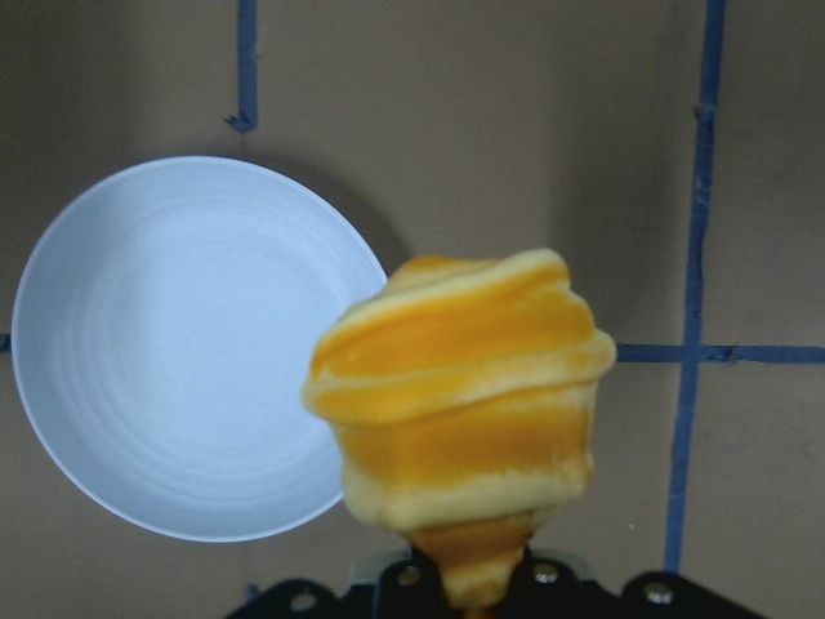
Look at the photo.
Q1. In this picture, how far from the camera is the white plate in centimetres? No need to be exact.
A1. 33

